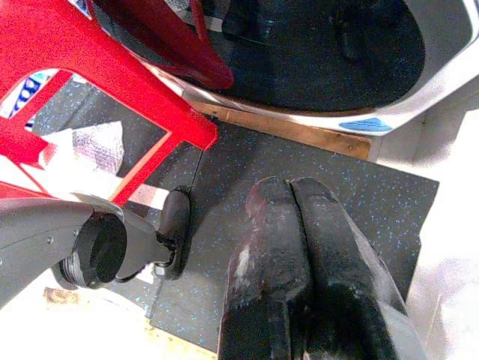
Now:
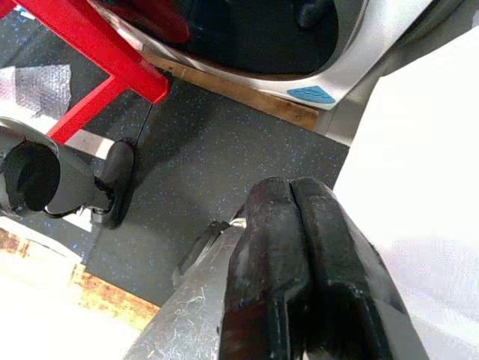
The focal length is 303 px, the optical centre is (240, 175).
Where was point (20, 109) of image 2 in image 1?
[78, 168]
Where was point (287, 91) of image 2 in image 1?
[339, 124]
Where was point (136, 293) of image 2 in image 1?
[202, 345]
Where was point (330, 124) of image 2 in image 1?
[382, 149]
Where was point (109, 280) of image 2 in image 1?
[174, 332]
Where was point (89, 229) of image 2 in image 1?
[151, 281]
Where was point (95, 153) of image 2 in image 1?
[150, 203]
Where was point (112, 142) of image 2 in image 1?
[167, 191]
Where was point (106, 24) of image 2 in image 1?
[163, 85]
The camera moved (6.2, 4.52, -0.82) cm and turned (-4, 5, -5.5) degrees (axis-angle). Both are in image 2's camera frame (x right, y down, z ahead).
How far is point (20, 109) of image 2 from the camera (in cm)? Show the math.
Match in image 1: (78, 168)
Lens distortion: small
Corrected for the turn = (78, 168) rotated by (4, -5, 5.5) degrees = (44, 128)
Parallax in x = 44 - 20 = 24 px
Pixels from centre = 44 - 240 = -196 px
Depth = (focal length * move right - pixels from centre * move ahead) / parallax = (303 * 6.2 - (-196) * (-0.82)) / 24 = (1878.6 - 160.72) / 24 = 1717.88 / 24 = 71.6 cm
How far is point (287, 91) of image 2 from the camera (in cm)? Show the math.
Match in image 1: (339, 124)
Lens distortion: small
Corrected for the turn = (339, 124) rotated by (4, -5, 5.5) degrees = (317, 112)
Parallax in x = 317 - 287 = 30 px
Pixels from centre = 317 - 240 = 77 px
Depth = (focal length * move right - pixels from centre * move ahead) / parallax = (303 * 6.2 - 77 * (-0.82)) / 30 = (1878.6 - (-63.14)) / 30 = 1941.74 / 30 = 64.7 cm
